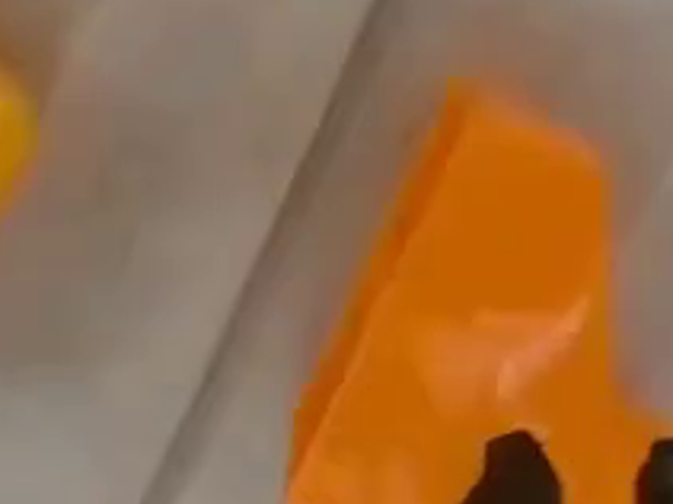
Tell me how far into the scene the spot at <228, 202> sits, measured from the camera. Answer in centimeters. 16.4 cm.
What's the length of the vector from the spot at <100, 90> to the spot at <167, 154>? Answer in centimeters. Best guess: 1.3 cm.
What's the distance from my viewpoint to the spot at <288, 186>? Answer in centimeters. It's roughly 16.3 cm from the lens.
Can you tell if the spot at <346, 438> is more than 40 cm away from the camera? No
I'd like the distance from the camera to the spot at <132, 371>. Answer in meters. Estimated at 0.173 m.
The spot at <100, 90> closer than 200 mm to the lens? Yes
